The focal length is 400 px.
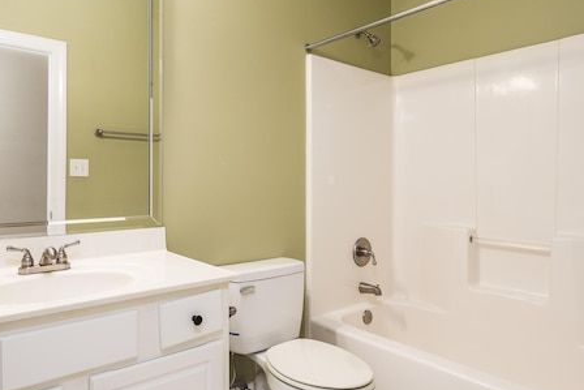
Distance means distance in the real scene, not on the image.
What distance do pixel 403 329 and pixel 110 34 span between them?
218 cm

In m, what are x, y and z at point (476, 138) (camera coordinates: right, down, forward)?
(1.03, -0.32, 2.28)

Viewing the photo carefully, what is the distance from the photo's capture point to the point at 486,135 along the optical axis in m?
2.24

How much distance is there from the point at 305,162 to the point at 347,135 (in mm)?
342

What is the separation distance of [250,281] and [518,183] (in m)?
1.49

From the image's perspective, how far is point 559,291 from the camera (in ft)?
6.49

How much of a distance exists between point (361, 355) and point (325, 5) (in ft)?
6.10

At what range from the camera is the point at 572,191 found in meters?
1.98

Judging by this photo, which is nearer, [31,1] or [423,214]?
[31,1]

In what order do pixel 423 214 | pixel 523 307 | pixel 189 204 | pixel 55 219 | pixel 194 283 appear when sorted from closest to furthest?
pixel 194 283 < pixel 55 219 < pixel 189 204 < pixel 523 307 < pixel 423 214

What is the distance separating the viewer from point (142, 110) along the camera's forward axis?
1.60m

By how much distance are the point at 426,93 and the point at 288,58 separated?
95cm

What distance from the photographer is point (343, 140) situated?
231 centimetres

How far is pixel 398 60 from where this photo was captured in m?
2.66

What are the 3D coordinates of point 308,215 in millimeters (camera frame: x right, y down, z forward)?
(84, 112, 2183)

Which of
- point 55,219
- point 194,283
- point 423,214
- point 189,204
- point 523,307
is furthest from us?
point 423,214

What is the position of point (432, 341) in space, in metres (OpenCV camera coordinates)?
(0.80, 0.83, 2.35)

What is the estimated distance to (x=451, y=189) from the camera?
7.83ft

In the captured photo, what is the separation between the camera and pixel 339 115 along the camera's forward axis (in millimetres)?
2293

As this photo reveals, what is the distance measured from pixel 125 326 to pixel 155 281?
16 centimetres

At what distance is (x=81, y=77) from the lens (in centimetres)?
145

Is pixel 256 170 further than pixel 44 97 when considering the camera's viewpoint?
Yes

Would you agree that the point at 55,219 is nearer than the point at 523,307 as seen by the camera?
Yes
